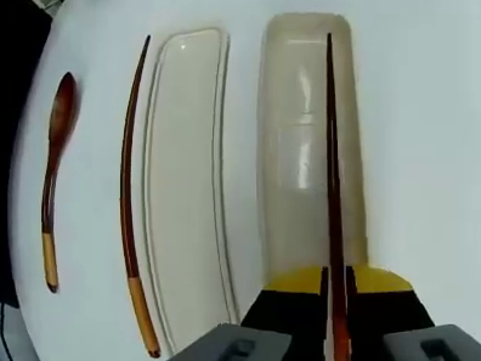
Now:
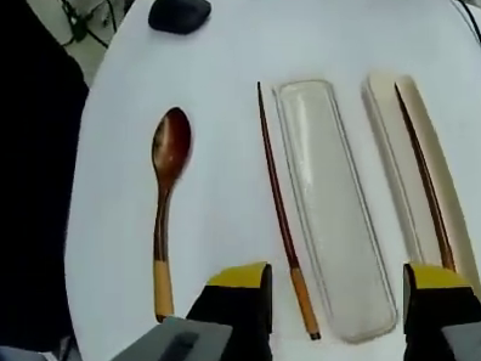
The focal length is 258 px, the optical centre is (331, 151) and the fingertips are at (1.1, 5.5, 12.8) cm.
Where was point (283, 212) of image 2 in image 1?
[129, 199]
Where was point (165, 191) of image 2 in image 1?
[54, 158]
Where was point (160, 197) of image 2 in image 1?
[49, 165]
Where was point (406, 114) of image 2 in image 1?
[330, 75]
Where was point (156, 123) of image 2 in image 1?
[57, 88]
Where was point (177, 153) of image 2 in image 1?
[63, 119]
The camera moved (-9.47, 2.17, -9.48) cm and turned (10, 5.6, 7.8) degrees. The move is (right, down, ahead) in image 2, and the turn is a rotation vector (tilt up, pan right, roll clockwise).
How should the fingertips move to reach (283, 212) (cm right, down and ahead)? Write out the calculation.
In image 1: (129, 199)
Lens distortion: too large to triangulate
Depth by eye ~ 19.7 cm
Right of the camera ~ -3.8 cm
Down from the camera ~ 4.8 cm
Offset = (right, down, depth) - fingertips = (-3.8, 4.8, 19.7) - (1.1, 5.5, 12.8) = (-4.9, -0.7, 6.9) cm
Between the fingers? no
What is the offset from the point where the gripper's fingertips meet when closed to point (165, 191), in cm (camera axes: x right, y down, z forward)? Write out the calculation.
In image 1: (54, 158)
Lens distortion: too large to triangulate
Depth by eye ~ 18.0 cm
Right of the camera ~ -13.8 cm
Down from the camera ~ 3.3 cm
Offset = (right, down, depth) - fingertips = (-13.8, 3.3, 18.0) - (1.1, 5.5, 12.8) = (-14.9, -2.2, 5.2) cm
Between the fingers? no
